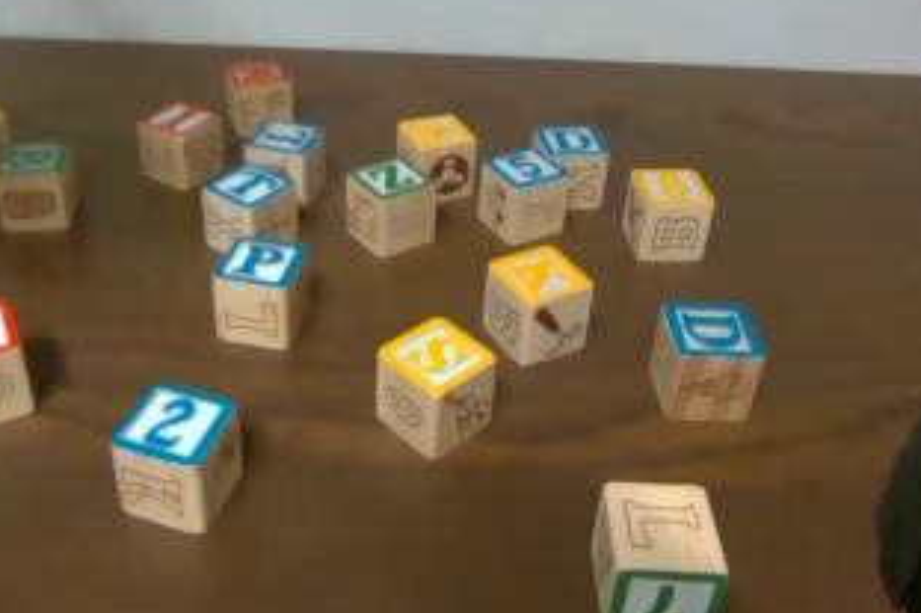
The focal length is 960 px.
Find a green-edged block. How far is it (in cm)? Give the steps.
Position in the image: (670, 602)
Edges: (611, 607), (721, 607)
Span in the image = 721 - 611 = 110 px
True span: about 2.9 cm
Depth = focal length * true span / span in the image = 960 * 2.9 / 110 = 25.3 cm
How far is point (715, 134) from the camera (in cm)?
51.9
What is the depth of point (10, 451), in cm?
32.1
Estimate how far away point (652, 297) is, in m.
0.396
